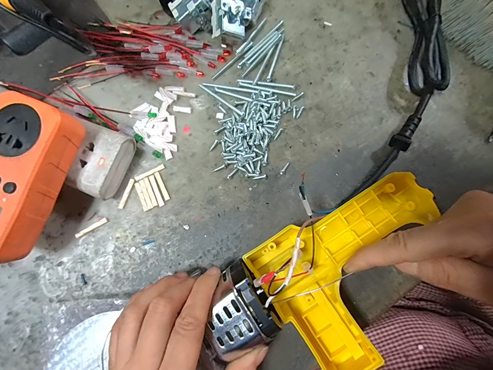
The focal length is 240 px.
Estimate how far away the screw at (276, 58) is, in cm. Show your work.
Opposite edges: (282, 35), (268, 81)
Actual size ≈ 5.4 cm
Size in the image = √((282 − 268)² + (81 − 35)²) = 48 px
Depth = focal length × actual size / size in the image = 240 × 5.4 / 48 = 27.0 cm
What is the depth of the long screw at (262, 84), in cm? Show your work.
Opposite edges: (238, 81), (295, 86)
Actual size ≈ 6.1 cm
Size in the image = √((295 − 238)² + (86 − 81)²) = 57 px
Depth = focal length × actual size / size in the image = 240 × 6.1 / 57 = 25.7 cm
